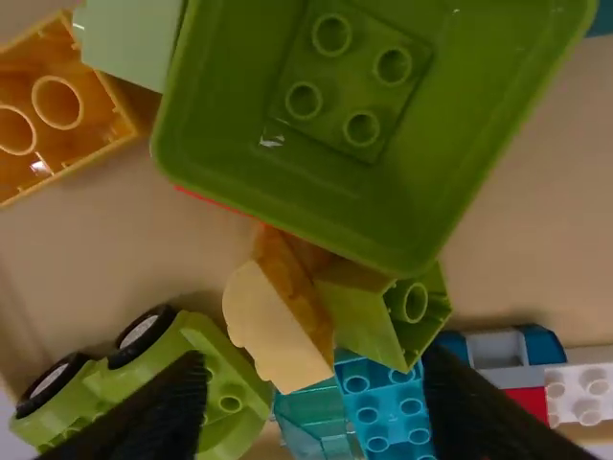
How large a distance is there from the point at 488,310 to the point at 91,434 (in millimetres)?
136

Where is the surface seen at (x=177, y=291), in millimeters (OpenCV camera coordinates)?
(-55, 23, 149)

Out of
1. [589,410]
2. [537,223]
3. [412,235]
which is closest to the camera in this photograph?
[412,235]

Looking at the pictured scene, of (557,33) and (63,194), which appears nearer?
(557,33)

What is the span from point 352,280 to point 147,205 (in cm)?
7.8

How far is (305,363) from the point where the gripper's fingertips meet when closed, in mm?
26

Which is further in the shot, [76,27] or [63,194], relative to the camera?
[63,194]

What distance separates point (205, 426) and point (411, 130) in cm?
13.1

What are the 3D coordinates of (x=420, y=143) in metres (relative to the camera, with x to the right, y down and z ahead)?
(0.027, -0.023, 0.094)

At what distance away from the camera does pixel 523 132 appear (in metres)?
0.120

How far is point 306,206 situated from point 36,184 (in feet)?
0.258

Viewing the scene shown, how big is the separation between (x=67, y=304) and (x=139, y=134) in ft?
0.316

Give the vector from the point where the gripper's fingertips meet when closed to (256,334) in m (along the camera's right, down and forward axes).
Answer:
(-0.019, -0.003, 0.021)

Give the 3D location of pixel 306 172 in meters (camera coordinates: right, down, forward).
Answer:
(-0.002, -0.016, 0.099)

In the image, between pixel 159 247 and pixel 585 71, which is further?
pixel 159 247

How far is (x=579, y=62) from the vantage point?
111 mm

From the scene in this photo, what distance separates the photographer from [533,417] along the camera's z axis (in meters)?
0.061

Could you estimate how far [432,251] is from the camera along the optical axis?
0.089 metres

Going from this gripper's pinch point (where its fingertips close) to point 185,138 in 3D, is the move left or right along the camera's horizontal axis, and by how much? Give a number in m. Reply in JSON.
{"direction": "left", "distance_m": 0.028}

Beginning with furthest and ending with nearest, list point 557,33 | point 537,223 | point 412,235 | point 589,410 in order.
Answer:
1. point 589,410
2. point 537,223
3. point 412,235
4. point 557,33

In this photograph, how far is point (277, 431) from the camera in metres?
0.174

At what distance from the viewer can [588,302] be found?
0.144m

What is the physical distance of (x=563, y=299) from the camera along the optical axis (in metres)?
0.143

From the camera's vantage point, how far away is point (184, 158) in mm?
79

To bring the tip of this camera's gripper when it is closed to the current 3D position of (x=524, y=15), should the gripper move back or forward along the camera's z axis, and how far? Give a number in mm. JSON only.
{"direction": "back", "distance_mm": 20}

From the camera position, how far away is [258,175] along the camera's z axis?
90mm

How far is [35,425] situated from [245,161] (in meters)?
0.140
